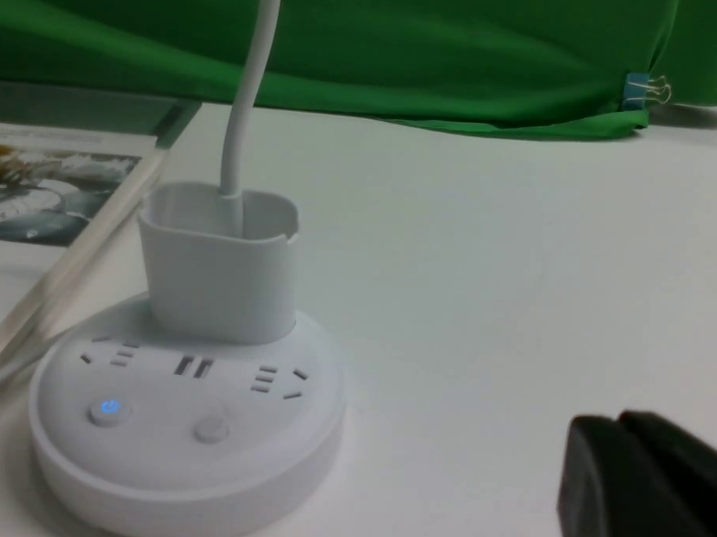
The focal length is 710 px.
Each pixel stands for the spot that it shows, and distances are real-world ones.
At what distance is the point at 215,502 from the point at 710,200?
44.8cm

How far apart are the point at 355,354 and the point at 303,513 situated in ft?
0.33

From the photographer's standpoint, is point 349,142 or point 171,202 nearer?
point 171,202

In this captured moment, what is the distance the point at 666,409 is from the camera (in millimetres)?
344

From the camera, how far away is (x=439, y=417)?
1.074ft

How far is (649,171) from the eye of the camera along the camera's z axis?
58.0 cm

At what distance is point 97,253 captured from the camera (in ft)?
1.37

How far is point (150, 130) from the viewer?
0.59 meters

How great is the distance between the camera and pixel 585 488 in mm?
89

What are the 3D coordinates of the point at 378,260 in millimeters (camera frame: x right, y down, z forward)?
(12, -5, 439)

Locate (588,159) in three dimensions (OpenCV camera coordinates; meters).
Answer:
(0.191, -0.091, 0.594)

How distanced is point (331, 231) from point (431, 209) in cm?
8.0

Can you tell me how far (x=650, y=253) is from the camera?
469mm

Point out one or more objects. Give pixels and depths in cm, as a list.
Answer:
- lit button (107, 409): 27.6 cm

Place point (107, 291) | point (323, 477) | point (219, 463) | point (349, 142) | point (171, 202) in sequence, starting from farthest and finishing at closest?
point (349, 142) → point (107, 291) → point (171, 202) → point (323, 477) → point (219, 463)

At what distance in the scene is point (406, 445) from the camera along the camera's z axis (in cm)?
31.1

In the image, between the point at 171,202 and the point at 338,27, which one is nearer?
the point at 171,202

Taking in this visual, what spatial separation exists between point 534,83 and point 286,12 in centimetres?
22.4
